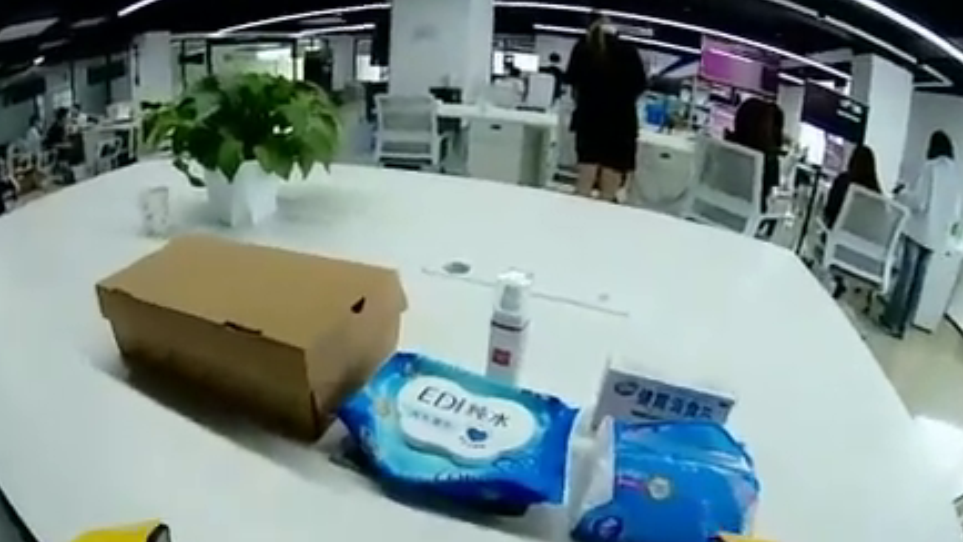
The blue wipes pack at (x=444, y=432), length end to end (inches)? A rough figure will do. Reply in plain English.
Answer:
Somewhere around 7 in.
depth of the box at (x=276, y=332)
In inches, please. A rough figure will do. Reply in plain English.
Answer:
About 13 in.
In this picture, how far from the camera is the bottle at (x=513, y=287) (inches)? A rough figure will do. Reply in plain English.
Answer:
It's roughly 15 in from the lens.
